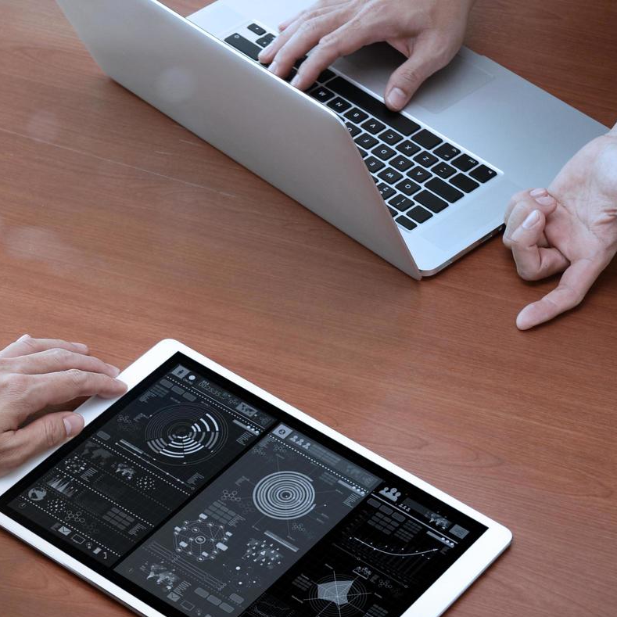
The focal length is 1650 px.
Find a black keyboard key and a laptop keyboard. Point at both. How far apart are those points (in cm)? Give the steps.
Black keyboard key: pixel (371, 105), depth: about 139.3 cm
Laptop keyboard: pixel (391, 145), depth: about 135.7 cm
Difference in the image plane: about 4.0 cm
Depth difference = 139.3 - 135.7 = 3.6 cm
Total distance = sqrt(difference in the image plane^2 + depth difference^2) = sqrt(4.0^2 + 3.6^2) = 5.4 cm
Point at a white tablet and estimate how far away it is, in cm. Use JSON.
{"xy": [246, 529], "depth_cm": 112.5}
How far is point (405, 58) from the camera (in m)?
1.43
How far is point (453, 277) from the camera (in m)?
1.28
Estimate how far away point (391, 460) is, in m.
1.17
